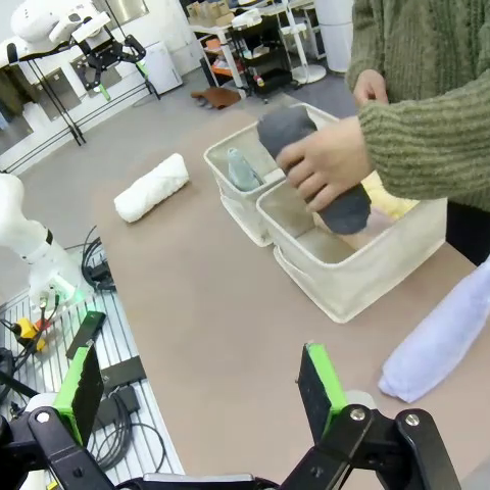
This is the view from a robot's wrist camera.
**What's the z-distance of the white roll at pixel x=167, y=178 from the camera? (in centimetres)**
94.8

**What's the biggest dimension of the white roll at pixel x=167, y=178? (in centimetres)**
21.3

